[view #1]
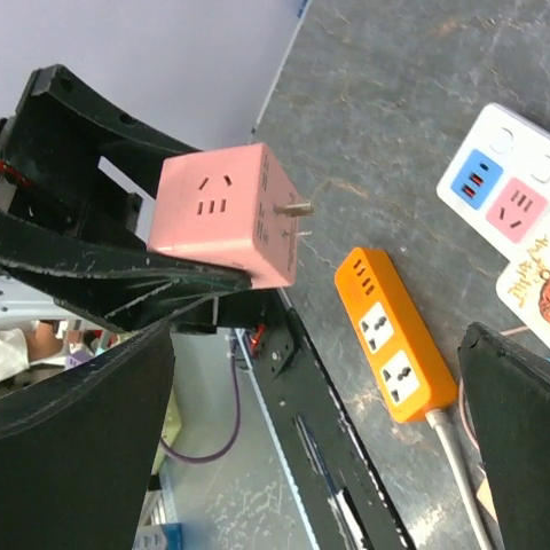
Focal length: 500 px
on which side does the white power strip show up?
right
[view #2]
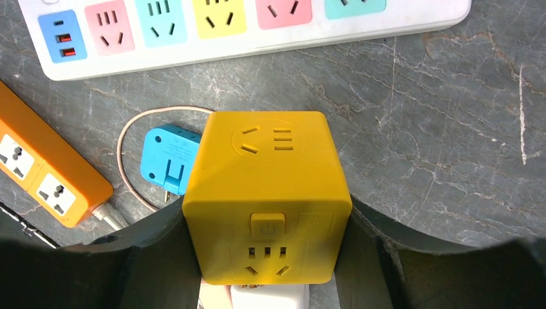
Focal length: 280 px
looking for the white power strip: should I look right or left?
left
